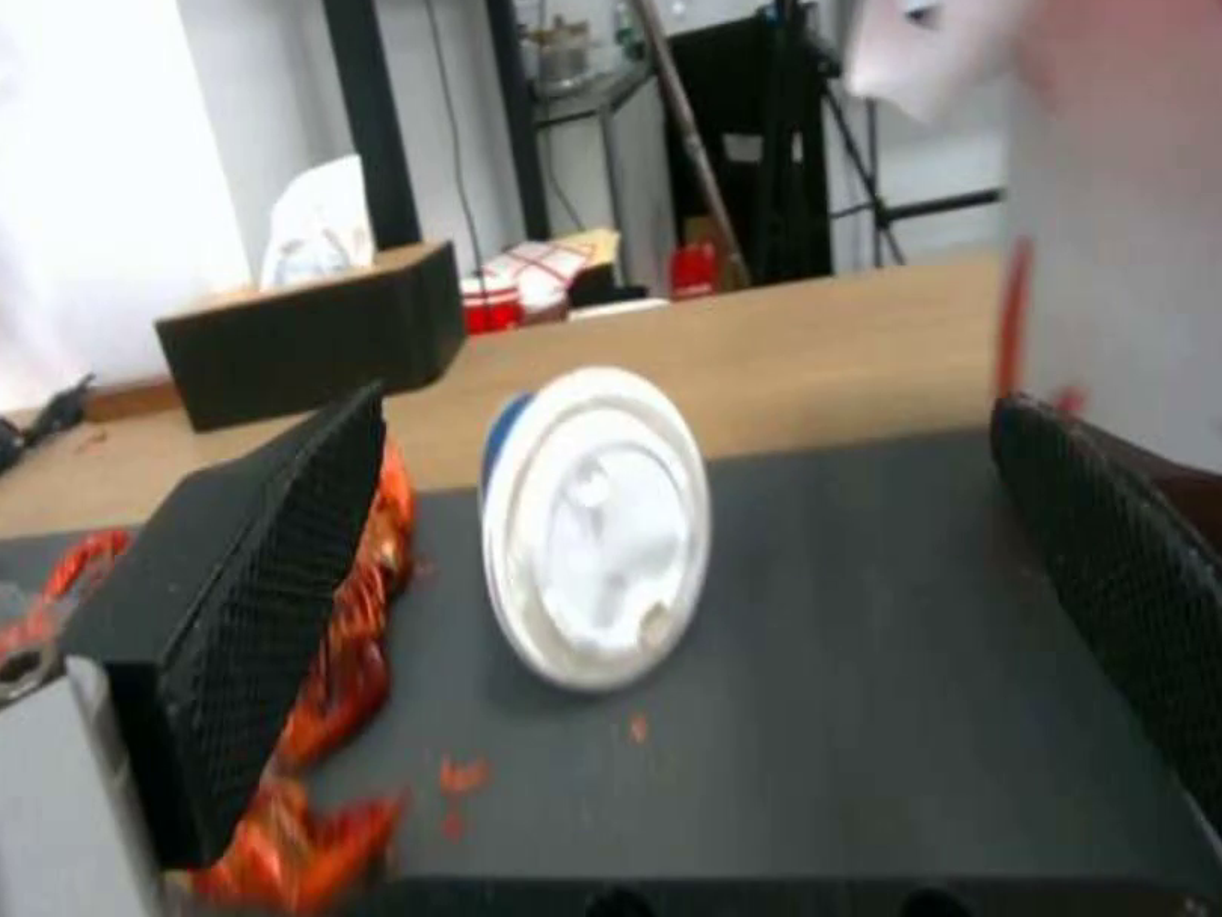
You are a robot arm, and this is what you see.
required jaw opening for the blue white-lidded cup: 85 mm
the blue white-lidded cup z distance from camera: 276 mm
